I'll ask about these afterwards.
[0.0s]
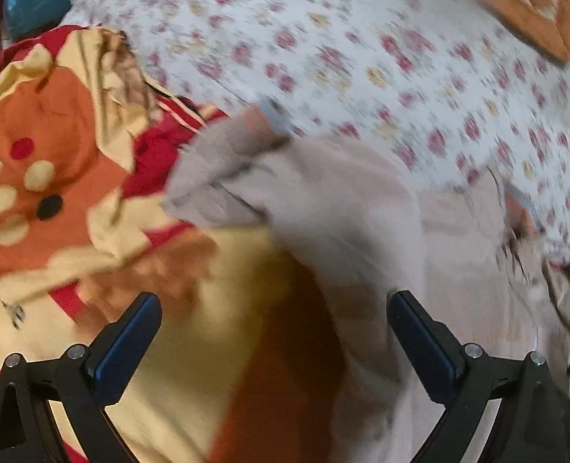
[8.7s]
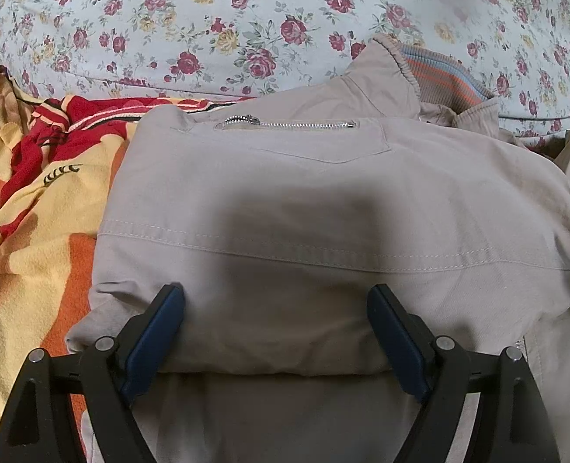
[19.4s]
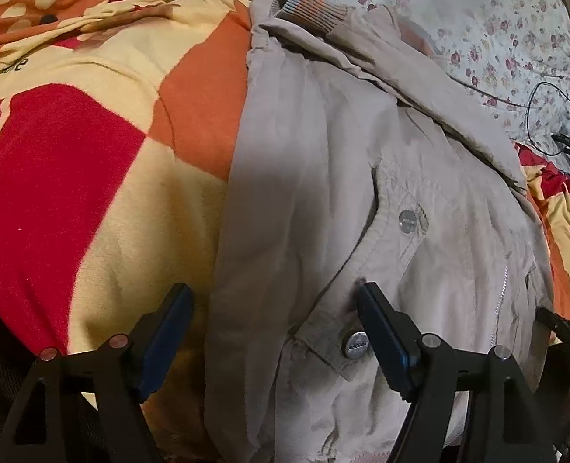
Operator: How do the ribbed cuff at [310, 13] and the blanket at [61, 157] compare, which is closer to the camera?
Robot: I'd say the blanket.
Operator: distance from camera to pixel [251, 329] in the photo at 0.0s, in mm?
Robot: 160 mm.
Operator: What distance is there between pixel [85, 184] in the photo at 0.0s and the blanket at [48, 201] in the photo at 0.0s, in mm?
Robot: Around 45 mm.
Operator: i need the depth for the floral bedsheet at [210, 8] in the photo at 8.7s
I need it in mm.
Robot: 190 mm, roughly.
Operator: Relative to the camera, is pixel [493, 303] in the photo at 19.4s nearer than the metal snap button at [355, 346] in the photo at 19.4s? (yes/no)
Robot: no
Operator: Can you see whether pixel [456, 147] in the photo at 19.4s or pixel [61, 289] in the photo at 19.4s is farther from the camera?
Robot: I think pixel [456, 147] in the photo at 19.4s.
